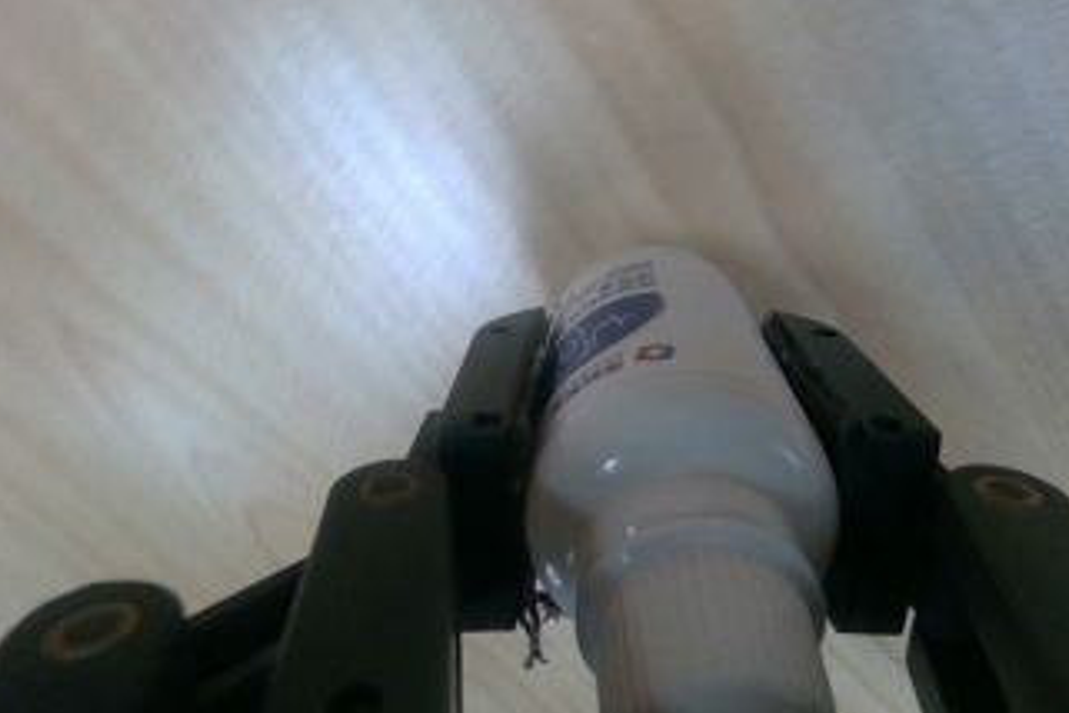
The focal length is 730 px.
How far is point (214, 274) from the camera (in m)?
0.123
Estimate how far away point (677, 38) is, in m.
0.106
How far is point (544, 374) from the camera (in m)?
0.090
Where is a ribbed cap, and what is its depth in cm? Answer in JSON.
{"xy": [711, 648], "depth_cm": 5.5}
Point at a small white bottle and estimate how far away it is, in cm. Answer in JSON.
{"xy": [684, 441], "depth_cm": 7.0}
